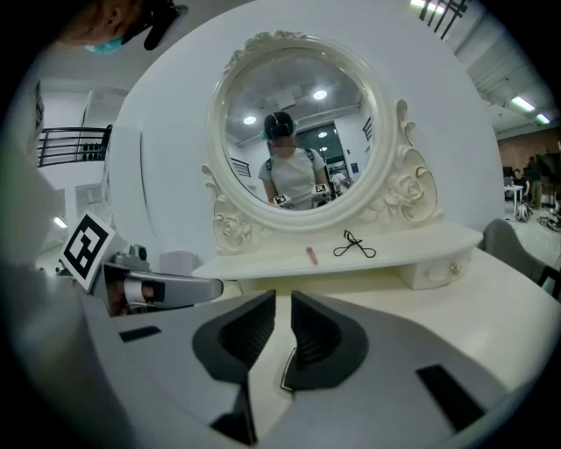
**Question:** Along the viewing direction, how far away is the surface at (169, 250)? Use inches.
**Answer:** Approx. 26.3 inches

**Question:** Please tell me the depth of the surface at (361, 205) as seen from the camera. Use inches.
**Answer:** Approx. 10.6 inches

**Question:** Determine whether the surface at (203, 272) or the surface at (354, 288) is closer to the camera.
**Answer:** The surface at (354, 288)

